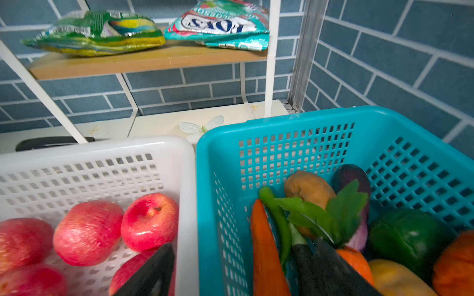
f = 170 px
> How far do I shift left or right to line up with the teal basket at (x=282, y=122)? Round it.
From here, 2 inches right.
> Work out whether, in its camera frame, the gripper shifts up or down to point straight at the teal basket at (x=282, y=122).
Up, in its own frame.
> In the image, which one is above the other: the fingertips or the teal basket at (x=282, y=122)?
In the image, the teal basket at (x=282, y=122) is above the fingertips.
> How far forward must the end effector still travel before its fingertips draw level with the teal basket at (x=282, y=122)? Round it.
Still 6 inches.
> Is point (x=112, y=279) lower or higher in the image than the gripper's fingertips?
Point (x=112, y=279) is lower in the image.
